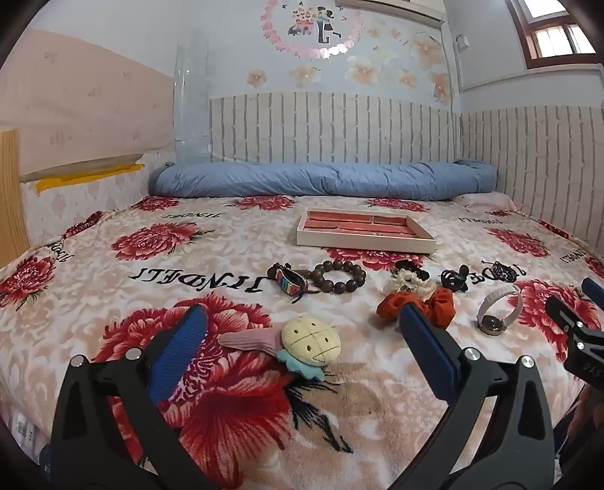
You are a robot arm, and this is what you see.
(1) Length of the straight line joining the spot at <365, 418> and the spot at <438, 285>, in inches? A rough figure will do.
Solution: About 12 inches
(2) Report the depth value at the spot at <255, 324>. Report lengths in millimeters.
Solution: About 272 millimeters
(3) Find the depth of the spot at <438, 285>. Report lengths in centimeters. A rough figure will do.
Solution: About 36 centimeters
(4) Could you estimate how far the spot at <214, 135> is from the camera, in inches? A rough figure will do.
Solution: About 54 inches
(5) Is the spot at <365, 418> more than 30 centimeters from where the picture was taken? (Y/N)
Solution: N
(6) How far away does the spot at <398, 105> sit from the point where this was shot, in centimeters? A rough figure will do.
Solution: About 131 centimeters
